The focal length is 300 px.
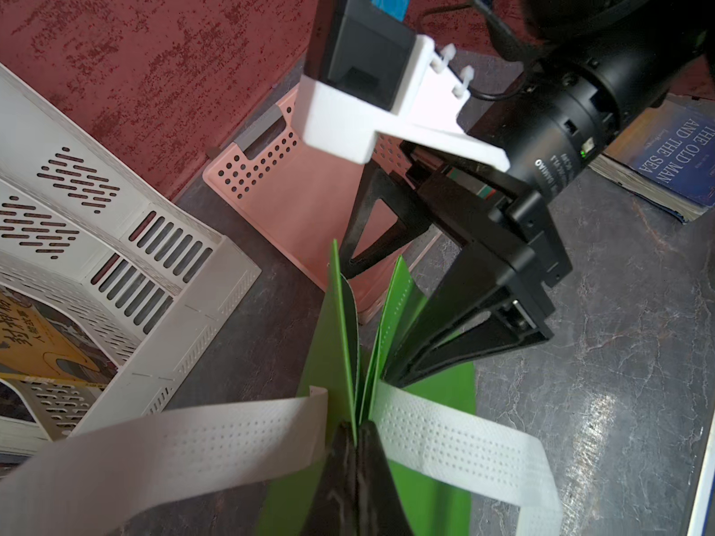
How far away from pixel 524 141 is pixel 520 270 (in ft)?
0.223

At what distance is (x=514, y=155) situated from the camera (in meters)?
0.147

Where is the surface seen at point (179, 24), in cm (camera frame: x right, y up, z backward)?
(-26.3, 33.7, -44.0)

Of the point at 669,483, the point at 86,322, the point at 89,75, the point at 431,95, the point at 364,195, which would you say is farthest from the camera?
the point at 89,75

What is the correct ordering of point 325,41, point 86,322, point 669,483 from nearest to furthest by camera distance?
point 325,41 → point 669,483 → point 86,322

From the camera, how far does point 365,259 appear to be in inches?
8.73

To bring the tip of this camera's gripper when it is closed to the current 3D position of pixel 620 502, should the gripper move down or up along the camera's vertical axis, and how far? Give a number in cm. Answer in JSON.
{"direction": "down", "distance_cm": 14.5}

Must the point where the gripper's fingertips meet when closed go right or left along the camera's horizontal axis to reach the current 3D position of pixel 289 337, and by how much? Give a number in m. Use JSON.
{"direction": "left", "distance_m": 0.085}

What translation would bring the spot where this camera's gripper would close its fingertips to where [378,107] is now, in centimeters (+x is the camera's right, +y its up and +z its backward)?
(0.8, 10.5, -1.5)

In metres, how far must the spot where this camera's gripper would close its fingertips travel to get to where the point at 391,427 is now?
0.024

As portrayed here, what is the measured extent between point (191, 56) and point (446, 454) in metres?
0.598

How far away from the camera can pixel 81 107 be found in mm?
387

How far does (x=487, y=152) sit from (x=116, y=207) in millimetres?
543

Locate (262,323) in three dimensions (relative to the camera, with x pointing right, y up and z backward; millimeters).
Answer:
(-124, -67, -392)

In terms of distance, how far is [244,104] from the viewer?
58.2 centimetres

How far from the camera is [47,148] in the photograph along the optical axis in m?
0.372

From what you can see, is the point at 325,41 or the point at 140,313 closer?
the point at 325,41

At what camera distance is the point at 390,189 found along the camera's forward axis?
204 millimetres

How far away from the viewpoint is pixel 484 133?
0.162 metres

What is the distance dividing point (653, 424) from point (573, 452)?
0.078 meters

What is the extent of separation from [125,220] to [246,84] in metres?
0.315

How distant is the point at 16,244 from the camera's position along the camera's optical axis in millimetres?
383

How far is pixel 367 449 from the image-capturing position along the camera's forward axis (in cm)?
8.0

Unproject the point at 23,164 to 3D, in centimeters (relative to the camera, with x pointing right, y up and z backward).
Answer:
(-40.3, 11.7, -35.9)

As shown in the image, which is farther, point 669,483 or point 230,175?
point 230,175

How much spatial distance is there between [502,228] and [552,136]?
54 mm

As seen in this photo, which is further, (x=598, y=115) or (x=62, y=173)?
(x=62, y=173)
